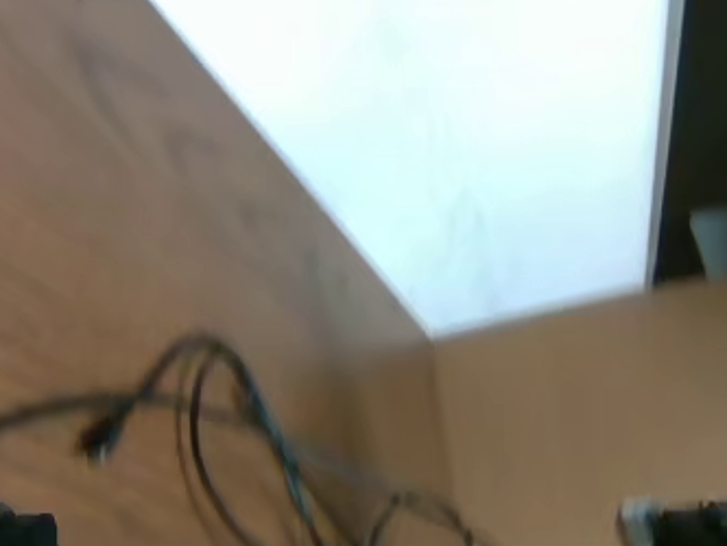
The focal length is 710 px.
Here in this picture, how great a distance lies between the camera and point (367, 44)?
0.578 meters

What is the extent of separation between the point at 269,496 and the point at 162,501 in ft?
0.422

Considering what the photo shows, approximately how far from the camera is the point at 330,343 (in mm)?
691

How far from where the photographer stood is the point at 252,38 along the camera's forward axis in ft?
1.791

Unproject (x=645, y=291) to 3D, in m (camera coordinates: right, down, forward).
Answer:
(0.443, 0.030, 1.116)

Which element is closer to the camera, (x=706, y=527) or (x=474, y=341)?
(x=706, y=527)

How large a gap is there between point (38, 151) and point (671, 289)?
998mm

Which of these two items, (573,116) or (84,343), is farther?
(573,116)

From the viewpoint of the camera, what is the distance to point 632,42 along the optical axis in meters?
0.638

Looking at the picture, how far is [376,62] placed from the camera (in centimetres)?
59.8

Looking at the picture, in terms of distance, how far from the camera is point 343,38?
1.853ft

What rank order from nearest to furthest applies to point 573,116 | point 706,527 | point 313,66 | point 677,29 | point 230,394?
point 706,527 → point 230,394 → point 313,66 → point 677,29 → point 573,116

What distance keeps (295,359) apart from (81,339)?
0.270 meters

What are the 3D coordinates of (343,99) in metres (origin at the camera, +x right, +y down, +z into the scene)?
(-0.018, -0.154, 0.633)

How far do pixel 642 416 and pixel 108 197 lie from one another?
2.955 feet

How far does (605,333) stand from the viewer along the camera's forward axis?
43.82 inches

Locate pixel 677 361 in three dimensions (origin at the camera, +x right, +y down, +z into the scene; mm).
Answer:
(472, 133, 1063)

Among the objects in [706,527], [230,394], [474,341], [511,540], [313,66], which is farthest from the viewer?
[474,341]

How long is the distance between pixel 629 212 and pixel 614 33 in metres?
0.363

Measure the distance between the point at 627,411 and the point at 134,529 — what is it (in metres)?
0.888

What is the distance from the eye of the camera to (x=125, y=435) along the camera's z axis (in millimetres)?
347

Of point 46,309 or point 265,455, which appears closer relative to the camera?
point 46,309

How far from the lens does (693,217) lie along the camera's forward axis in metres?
1.100
